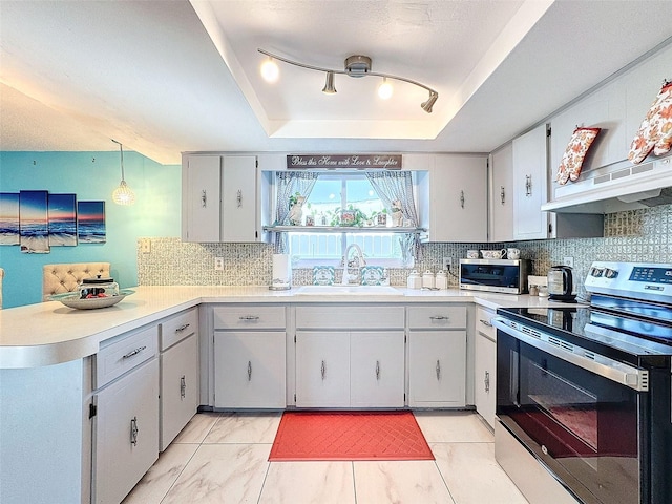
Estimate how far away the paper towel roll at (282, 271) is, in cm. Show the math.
Endpoints: (282, 253), (280, 290)
Real size: about 31.2 cm
Size in the image = sqrt((282 - 280)^2 + (290 - 253)^2) = 37 px
Focal length: about 340 px
Depth = focal length * real size / size in the image = 340 * 31.2 / 37 = 286.7 cm
